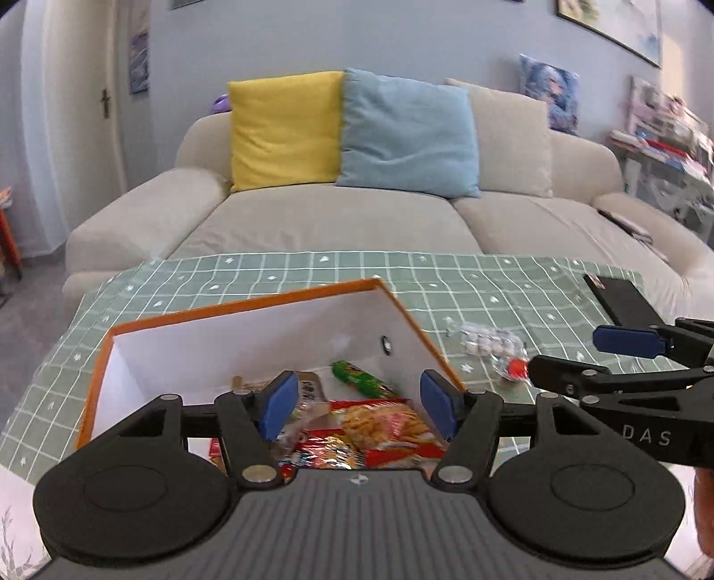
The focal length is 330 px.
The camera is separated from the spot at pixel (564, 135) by 110.9 cm.
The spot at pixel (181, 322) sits 29.3 cm from the camera.
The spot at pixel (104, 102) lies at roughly 170.4 cm from the camera.
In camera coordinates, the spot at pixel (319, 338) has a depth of 36.5 cm.
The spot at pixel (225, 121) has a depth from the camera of 104.8 cm.
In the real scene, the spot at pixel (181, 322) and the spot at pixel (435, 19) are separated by 143.9 cm, point to point.
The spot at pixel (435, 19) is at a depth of 97.8 cm.
